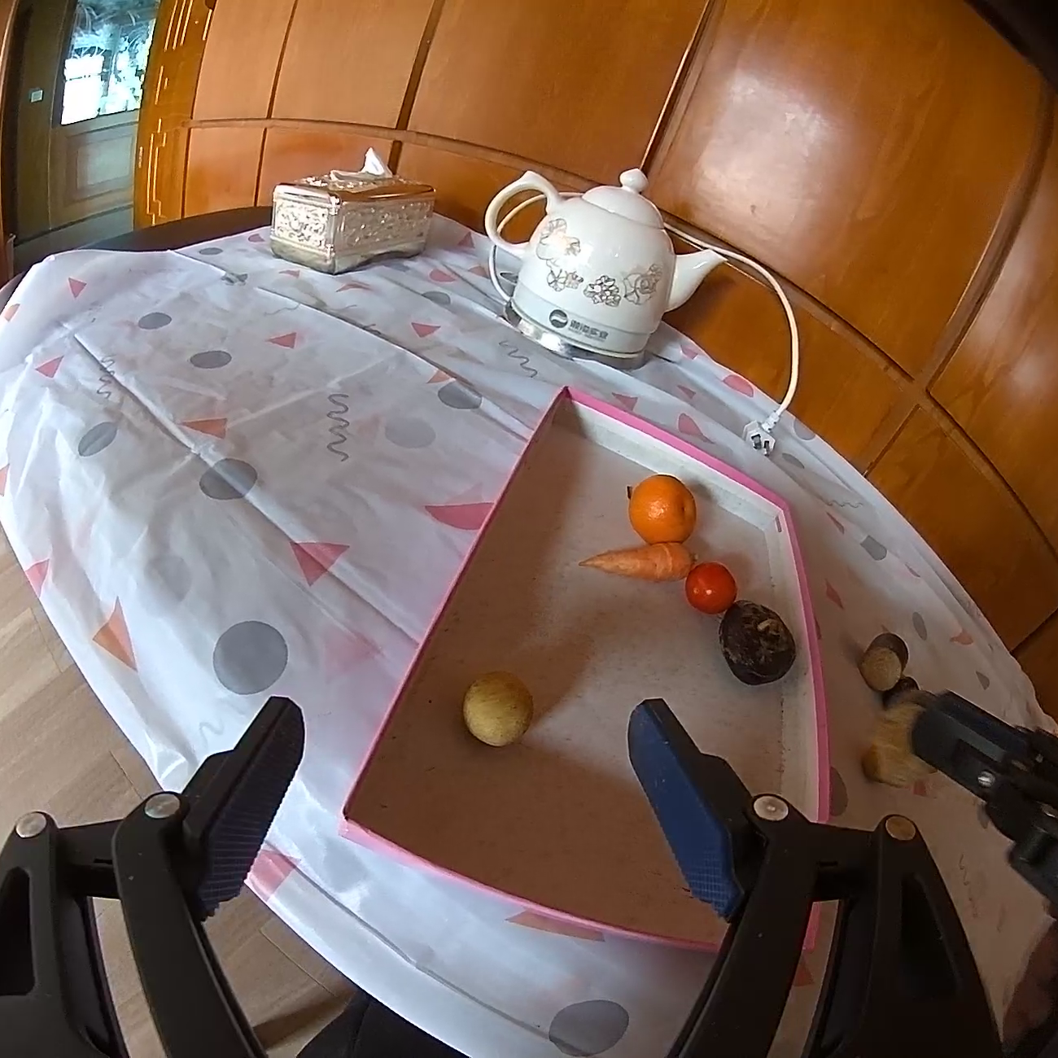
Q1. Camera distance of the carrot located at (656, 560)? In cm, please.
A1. The depth of the carrot located at (656, 560) is 24cm.

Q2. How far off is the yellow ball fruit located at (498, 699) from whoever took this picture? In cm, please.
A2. From the lens, the yellow ball fruit located at (498, 699) is about 17cm away.

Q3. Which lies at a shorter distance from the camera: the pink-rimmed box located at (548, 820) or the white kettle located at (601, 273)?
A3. Looking at the pink-rimmed box located at (548, 820) and the white kettle located at (601, 273), the camera sits closer to the pink-rimmed box.

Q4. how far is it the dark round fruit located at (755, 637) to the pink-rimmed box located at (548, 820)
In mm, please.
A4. The distance of the dark round fruit located at (755, 637) from the pink-rimmed box located at (548, 820) is about 139mm.

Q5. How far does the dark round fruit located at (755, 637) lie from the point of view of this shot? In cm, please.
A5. The dark round fruit located at (755, 637) has a depth from the camera of 22cm.

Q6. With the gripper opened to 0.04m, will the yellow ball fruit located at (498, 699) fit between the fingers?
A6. Yes

